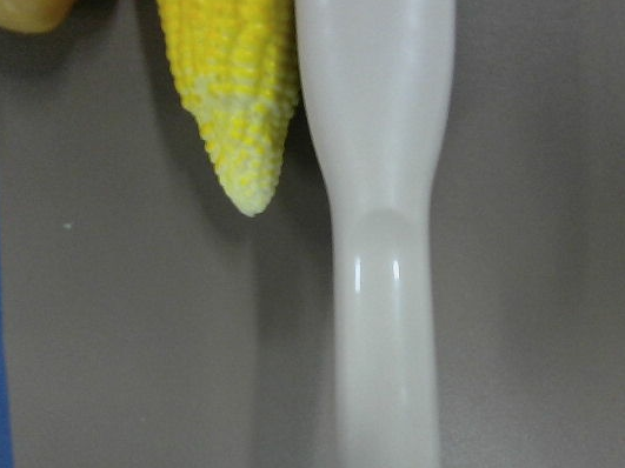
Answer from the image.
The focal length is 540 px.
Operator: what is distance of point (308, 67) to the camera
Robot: Roughly 12.1 cm from the viewpoint.
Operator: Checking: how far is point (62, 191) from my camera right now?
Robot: Maybe 19.2 cm.
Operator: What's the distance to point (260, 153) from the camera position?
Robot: Its depth is about 15.7 cm.
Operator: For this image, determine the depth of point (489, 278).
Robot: Estimated at 20.1 cm.
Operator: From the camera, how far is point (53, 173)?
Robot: 19.1 cm or so.
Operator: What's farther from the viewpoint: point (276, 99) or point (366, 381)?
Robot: Point (276, 99) is the more distant one.
